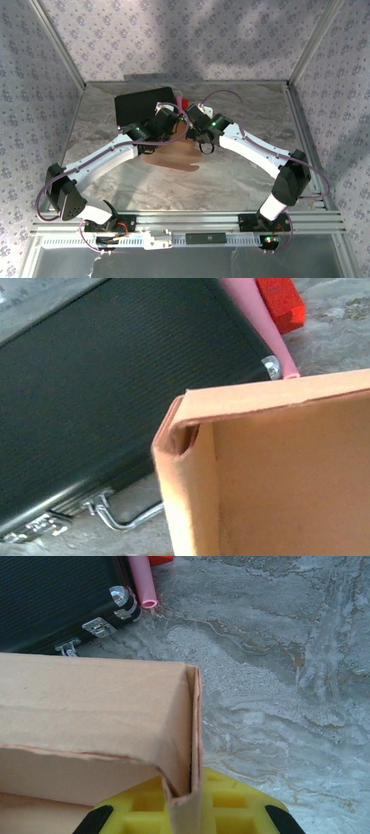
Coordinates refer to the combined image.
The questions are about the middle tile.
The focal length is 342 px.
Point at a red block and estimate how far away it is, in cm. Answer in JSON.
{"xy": [281, 297], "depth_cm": 32.9}
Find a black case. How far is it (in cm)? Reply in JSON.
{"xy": [92, 397], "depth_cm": 30.6}
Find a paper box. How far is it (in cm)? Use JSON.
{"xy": [328, 501], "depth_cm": 13.1}
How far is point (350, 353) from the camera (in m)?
0.323
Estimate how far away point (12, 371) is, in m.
0.344
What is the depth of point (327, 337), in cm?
33.5
